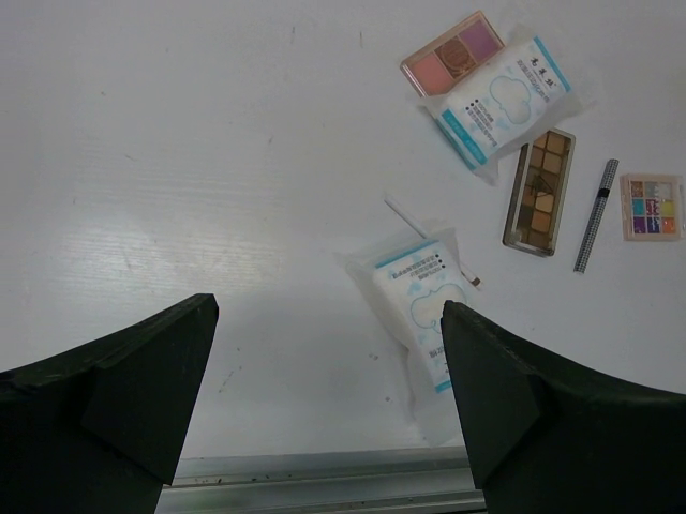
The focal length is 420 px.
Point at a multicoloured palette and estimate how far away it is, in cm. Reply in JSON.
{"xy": [651, 197], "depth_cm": 44.8}
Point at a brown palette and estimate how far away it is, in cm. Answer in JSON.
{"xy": [534, 213], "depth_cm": 41.5}
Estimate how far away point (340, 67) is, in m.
0.39
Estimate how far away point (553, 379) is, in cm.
7.8
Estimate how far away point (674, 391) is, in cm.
44.1
